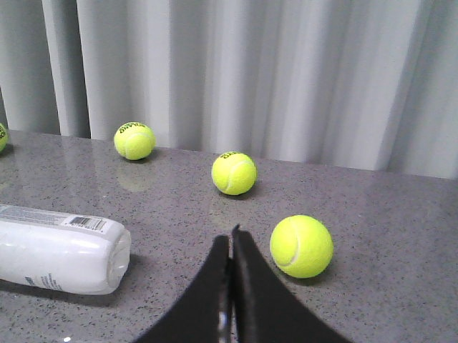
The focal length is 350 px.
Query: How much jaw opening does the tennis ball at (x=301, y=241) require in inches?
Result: 2.6 inches
